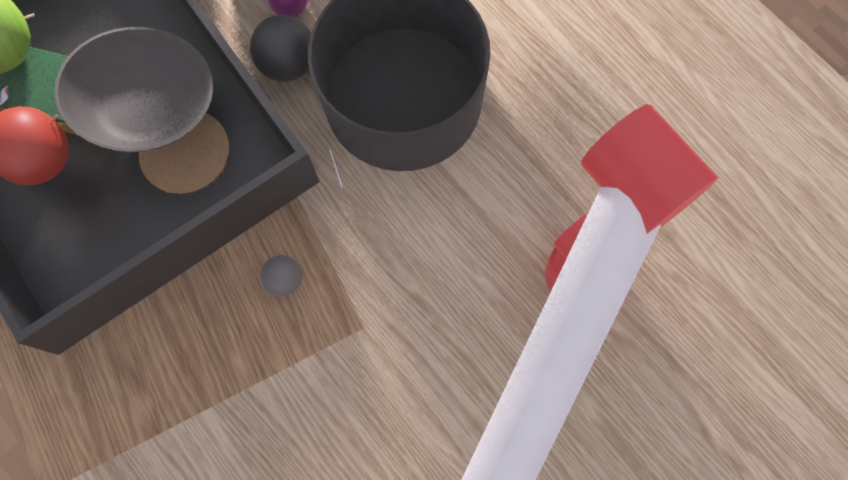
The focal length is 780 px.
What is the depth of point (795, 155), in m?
0.786
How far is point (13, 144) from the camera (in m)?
0.689
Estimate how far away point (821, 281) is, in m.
0.749
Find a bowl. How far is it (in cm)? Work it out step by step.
Position in the image: (133, 89)
Opposite edges: (55, 89), (212, 89)
Apparent span = 212 - 55 = 157 px
Actual span ≈ 14.4 cm
Distance = focal length · actual span / apparent span = 780 · 14.4 / 157 = 71.5 cm
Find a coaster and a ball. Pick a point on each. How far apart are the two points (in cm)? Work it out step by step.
Coaster: pixel (189, 159), depth ≈ 78.8 cm
Ball: pixel (281, 48), depth ≈ 76.0 cm
Offset in the image plane ≈ 14.5 cm
Depth offset = 78.8 - 76.0 = 2.8 cm
Straight-line distance = √(offset in the image plane² + depth offset²) = √(14.5² + 2.8²) = 14.8 cm
